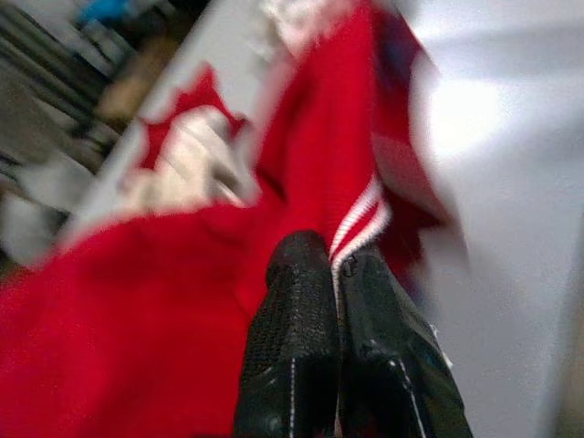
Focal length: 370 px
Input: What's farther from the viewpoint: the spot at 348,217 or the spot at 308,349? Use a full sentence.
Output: In terms of distance to the camera, between the spot at 348,217 and the spot at 308,349 the larger belongs to the spot at 348,217.
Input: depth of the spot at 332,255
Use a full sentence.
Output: The distance from the camera to the spot at 332,255 is 7.8 cm.
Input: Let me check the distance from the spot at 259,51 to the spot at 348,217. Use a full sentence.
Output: The distance from the spot at 259,51 to the spot at 348,217 is 45.9 cm.
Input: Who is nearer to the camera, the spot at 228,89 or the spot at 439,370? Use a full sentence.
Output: Of the spot at 228,89 and the spot at 439,370, nearest the camera position is the spot at 439,370.
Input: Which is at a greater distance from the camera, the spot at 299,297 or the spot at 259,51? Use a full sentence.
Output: Between the spot at 299,297 and the spot at 259,51, the one lying at greater depth is the spot at 259,51.
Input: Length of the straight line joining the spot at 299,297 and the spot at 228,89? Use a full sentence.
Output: The straight-line distance between the spot at 299,297 and the spot at 228,89 is 50.8 cm.
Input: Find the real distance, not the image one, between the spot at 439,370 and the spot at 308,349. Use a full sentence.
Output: The 3D distance between the spot at 439,370 and the spot at 308,349 comes to 2.1 cm.
